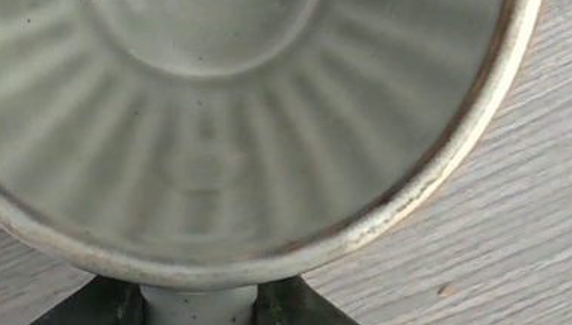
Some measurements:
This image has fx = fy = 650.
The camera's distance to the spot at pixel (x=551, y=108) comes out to 20.3 cm.
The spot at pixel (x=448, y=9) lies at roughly 10.6 cm from the camera.
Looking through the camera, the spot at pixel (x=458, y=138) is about 9.3 cm away.
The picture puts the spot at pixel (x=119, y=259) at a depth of 9.2 cm.
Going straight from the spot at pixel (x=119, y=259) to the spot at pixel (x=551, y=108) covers 15.4 cm.
